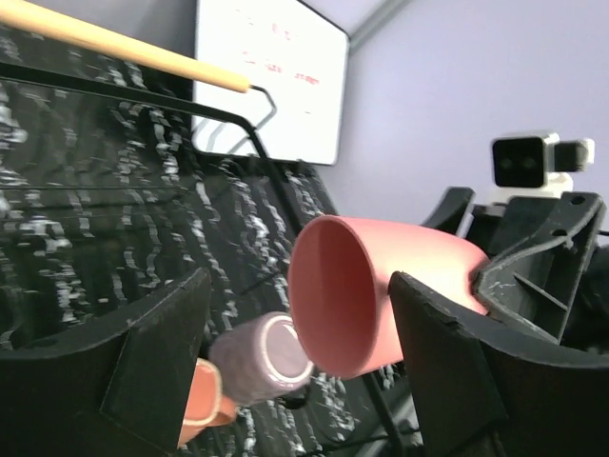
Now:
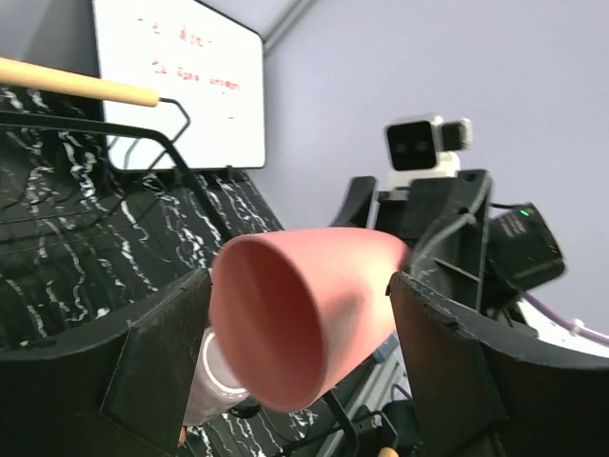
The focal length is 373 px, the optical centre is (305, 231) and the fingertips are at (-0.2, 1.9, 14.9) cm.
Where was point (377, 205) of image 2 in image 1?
[470, 217]
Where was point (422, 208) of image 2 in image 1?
[517, 226]
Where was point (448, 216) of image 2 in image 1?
[540, 236]
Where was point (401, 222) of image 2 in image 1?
[492, 237]
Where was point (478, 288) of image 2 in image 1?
[565, 317]
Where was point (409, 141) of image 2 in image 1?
[516, 157]
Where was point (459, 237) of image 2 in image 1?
[552, 261]
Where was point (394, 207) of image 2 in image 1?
[488, 221]
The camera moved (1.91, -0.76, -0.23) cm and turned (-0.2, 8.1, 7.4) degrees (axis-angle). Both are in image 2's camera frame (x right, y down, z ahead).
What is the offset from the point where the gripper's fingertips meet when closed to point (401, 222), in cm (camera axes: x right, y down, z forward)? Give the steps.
In image 1: (492, 237)
Lens distortion: small, but the shift is too small to rely on once the turn is undone
Depth ≈ 29.4 cm
Right of the camera = (x − centre x) × depth ÷ focal length = (401 − 305) × 29.4 ÷ 373 = 7.6 cm
Down from the camera = (y − centre y) × depth ÷ focal length = (222 − 231) × 29.4 ÷ 373 = -0.7 cm
From the fingertips = (right, down, depth) − fingertips = (7.6, -0.7, 29.4) − (-0.2, 1.9, 14.9) = (7.8, -2.6, 14.5) cm
Would the fingertips close on that exact spot? no
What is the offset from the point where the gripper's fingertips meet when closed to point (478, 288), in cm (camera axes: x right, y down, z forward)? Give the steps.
In image 1: (565, 317)
Lens distortion: too large to triangulate
Depth ≈ 23.2 cm
Right of the camera = (x − centre x) × depth ÷ focal length = (478 − 305) × 23.2 ÷ 373 = 10.8 cm
Down from the camera = (y − centre y) × depth ÷ focal length = (288 − 231) × 23.2 ÷ 373 = 3.5 cm
From the fingertips = (right, down, depth) − fingertips = (10.8, 3.5, 23.2) − (-0.2, 1.9, 14.9) = (11.0, 1.6, 8.3) cm
Would the fingertips close on that exact spot? no
